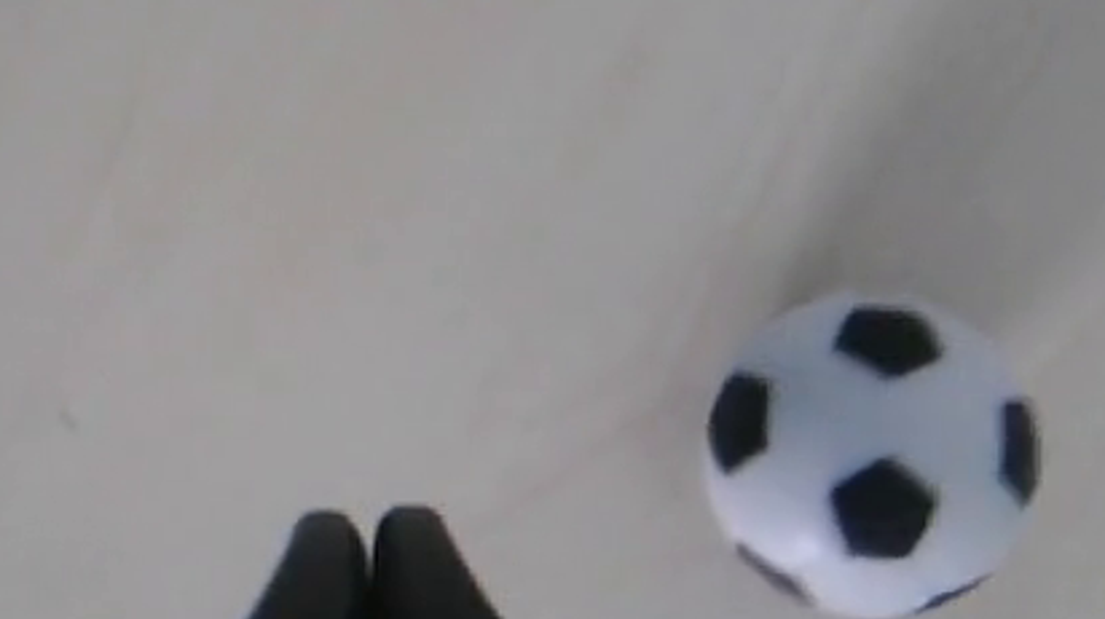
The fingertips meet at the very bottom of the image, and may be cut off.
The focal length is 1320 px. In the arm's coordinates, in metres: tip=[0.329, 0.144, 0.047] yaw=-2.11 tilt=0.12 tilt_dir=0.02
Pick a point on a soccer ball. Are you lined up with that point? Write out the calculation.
Soccer ball: pixel (870, 430)
Spot straight below the gripper: (397, 391)
Error right in the image ~ 0.049 m
Error up in the image ~ 0.012 m (measured in the arm's xy plane; from this camera angle, the point appears below the landing spot)
Image right, in the arm's axes = (cos(yaw), sin(yaw)) = (cos(-2.11), sin(-2.11)) = (-0.513, -0.858)
Image up, in the arm's axes = (-sin(yaw), cos(yaw)) = (0.858, -0.513)
Move = error right * image right + error up * image up = 0.049 * (-0.513, -0.858) + 0.012 * (0.858, -0.513) = (-0.015, -0.048) m
Target = tip + move = (0.329, 0.144) + (-0.015, -0.048) = (0.314, 0.096) m
Distance to move = sqrt((-0.015)**2 + (-0.048)**2) = 0.050 m
Lined up (within 0.02 m)? 0.050 >= 0.02, so no
